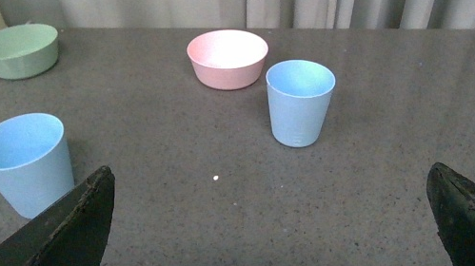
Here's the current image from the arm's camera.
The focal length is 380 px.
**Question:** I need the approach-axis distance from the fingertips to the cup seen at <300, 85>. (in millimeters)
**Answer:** around 328 mm

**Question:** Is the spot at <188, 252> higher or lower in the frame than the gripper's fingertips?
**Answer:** lower

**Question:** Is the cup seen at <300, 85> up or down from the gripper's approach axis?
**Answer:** down

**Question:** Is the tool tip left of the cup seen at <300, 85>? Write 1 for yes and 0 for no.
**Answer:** 1

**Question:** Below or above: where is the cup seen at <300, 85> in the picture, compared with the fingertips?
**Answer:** above

